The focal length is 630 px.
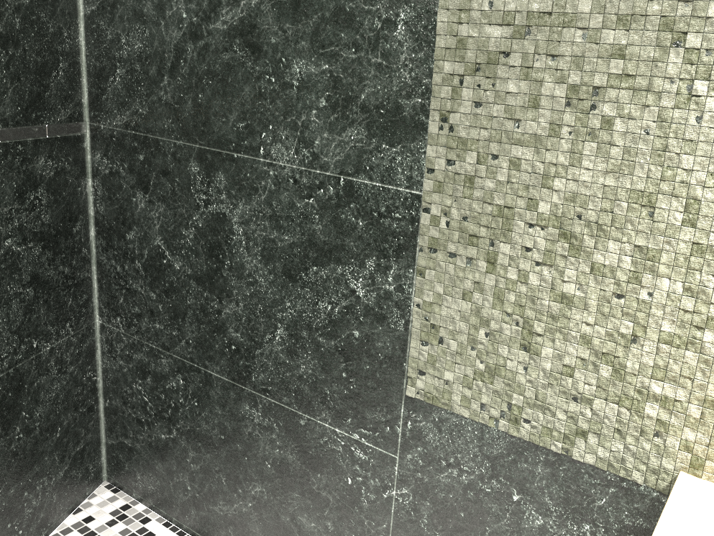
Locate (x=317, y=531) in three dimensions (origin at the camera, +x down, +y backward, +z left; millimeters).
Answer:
(612, -1495, 90)

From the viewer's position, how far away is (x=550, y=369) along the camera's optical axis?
1.04 meters

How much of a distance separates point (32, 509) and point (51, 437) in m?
0.18

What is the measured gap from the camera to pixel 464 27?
3.34ft

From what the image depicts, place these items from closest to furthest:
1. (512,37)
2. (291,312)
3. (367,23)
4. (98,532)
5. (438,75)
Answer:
(512,37), (438,75), (367,23), (291,312), (98,532)

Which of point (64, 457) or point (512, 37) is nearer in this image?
point (512, 37)

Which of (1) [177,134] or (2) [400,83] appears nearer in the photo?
(2) [400,83]

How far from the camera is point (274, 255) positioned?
1.41 metres

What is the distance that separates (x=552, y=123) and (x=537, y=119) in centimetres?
3

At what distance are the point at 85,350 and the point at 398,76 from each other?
4.09ft

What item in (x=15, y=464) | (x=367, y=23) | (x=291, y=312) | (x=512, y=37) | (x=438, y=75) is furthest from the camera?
(x=15, y=464)

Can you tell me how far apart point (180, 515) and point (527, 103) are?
1.49 metres

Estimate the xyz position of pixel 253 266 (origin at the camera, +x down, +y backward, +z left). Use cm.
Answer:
(0, -146, 23)

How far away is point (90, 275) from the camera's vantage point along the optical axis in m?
1.85

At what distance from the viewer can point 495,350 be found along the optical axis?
3.59 feet

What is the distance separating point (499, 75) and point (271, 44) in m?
0.52

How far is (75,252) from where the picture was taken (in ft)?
5.83

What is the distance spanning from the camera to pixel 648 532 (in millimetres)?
981

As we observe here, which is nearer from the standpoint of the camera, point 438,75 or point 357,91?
point 438,75

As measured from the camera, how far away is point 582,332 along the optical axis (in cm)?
99

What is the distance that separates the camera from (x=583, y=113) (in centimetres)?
92

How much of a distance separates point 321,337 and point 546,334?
1.70 feet

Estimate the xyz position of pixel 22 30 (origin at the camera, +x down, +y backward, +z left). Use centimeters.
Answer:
(-52, -149, 72)
